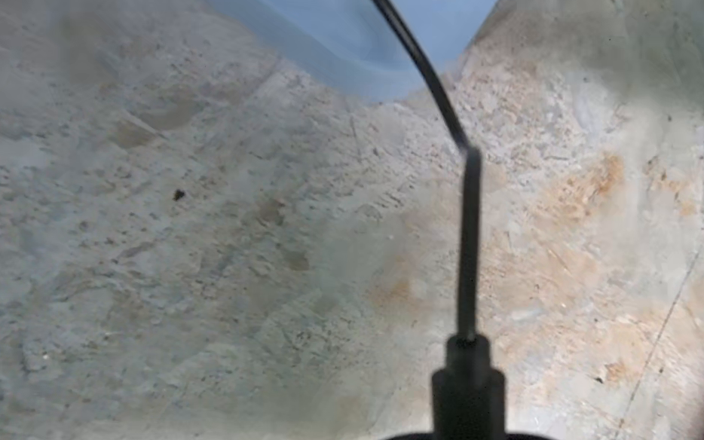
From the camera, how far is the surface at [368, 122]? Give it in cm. approximately 14.5 cm
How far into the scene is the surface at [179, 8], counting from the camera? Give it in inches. approximately 5.5 in
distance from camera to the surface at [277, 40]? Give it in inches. approximately 5.2 in
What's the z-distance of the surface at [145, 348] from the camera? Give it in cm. approximately 13.8 cm
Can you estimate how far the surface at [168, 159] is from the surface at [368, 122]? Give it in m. approximately 0.049 m
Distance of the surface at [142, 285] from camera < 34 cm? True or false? true
